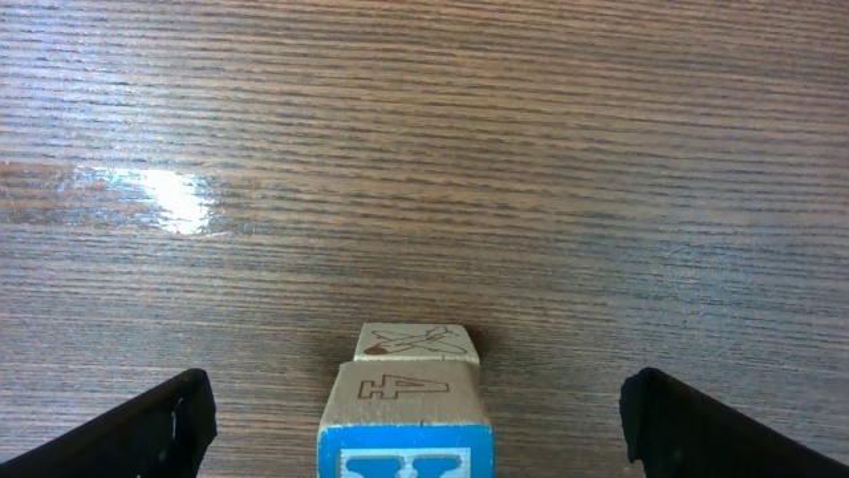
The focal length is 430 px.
Operator: Current distance from fingertips to the tower? (in cm) Use a full sentence.
Robot: Distance from the claw tips to the tower is estimated at 1.5 cm.
